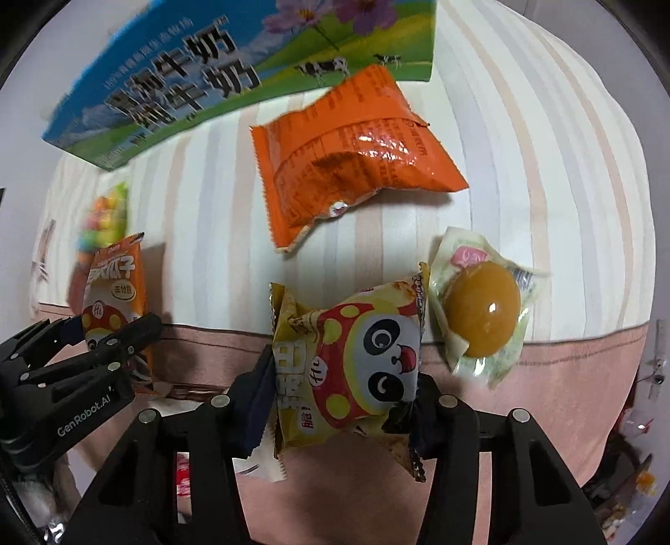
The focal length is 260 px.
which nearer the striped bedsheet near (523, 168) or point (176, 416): point (176, 416)
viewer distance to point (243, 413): 2.8 in
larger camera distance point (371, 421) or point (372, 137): point (372, 137)
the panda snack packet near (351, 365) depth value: 3.4 in
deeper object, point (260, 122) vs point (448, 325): point (260, 122)
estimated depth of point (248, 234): 6.5 in
